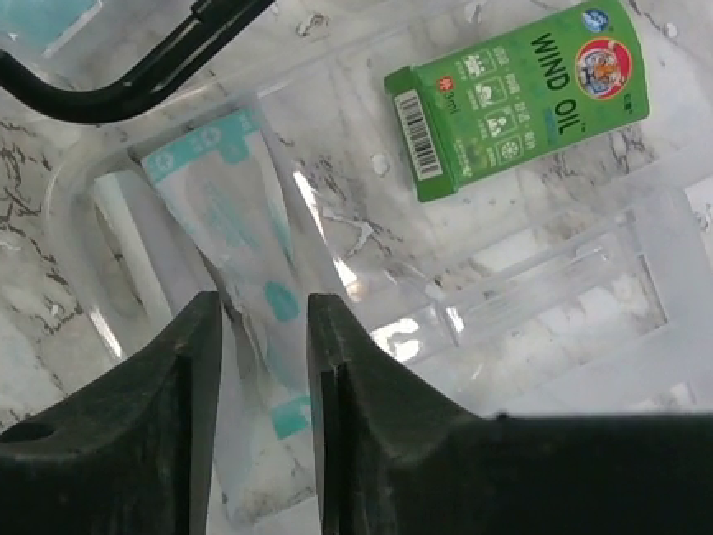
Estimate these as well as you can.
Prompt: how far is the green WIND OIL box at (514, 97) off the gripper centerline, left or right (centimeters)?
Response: right: 6.1

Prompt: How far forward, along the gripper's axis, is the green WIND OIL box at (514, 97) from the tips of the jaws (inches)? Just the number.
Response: 1.7

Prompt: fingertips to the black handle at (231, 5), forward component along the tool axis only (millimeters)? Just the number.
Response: 17

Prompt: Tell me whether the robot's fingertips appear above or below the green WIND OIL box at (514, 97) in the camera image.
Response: below

